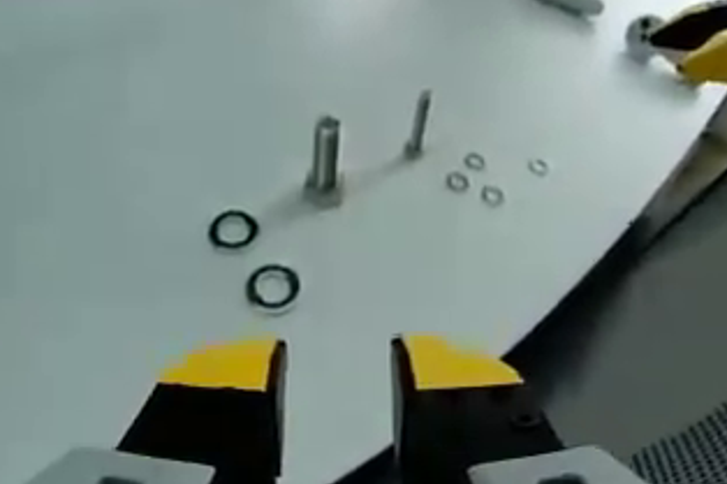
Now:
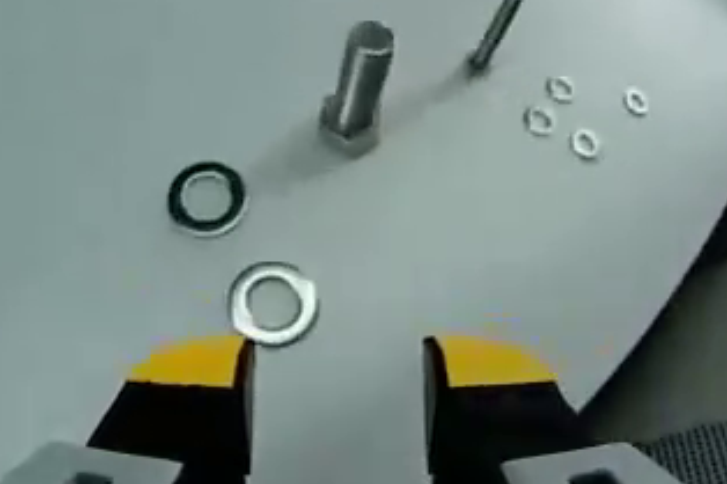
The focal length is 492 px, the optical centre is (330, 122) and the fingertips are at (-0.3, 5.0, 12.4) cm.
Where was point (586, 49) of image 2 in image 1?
[500, 132]
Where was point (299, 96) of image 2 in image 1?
[292, 172]
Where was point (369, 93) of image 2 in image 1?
[331, 163]
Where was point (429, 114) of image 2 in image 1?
[380, 181]
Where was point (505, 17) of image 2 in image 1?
[422, 113]
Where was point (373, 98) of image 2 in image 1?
[334, 165]
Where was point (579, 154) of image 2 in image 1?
[489, 202]
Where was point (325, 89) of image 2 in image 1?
[308, 165]
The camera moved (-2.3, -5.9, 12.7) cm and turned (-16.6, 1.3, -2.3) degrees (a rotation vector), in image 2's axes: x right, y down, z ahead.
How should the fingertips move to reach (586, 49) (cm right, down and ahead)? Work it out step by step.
Match in image 1: (500, 132)
Lens distortion: too large to triangulate
Depth by eye ≈ 29.6 cm
Right of the camera ≈ 17.2 cm
Down from the camera ≈ -4.9 cm
From the fingertips = (right, down, depth) − fingertips = (17.2, -4.9, 29.6) − (-0.3, 5.0, 12.4) = (17.5, -9.9, 17.2) cm
Between the fingers? no
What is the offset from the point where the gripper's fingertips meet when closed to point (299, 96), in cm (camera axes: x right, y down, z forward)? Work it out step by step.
Match in image 1: (292, 172)
Lens distortion: small
Without the rotation = (292, 172) rotated by (16.6, -1.3, 2.3) degrees = (281, 26)
Disparity in y = 26 − 96 = -70 px
Pixels from centre = 26 − 122 = -96 px
Depth = (focal length × move down − pixels from centre × move ahead) / disparity = (492 × (-5.9) − (-96) × 12.7) / (-70) = (-2902.8 − (-1219.2)) / (-70) = -1683.6 / (-70) = 24.1 cm
Right of the camera = (x − centre x) × depth / focal length = (299 − 330) × 24.1 / 492 = -1.5 cm
Down from the camera = (y − centre y) × depth / focal length = (96 − 122) × 24.1 / 492 = -1.3 cm
From the fingertips = (right, down, depth) − fingertips = (-1.5, -1.3, 24.1) − (-0.3, 5.0, 12.4) = (-1.2, -6.3, 11.7) cm
Between the fingers? no
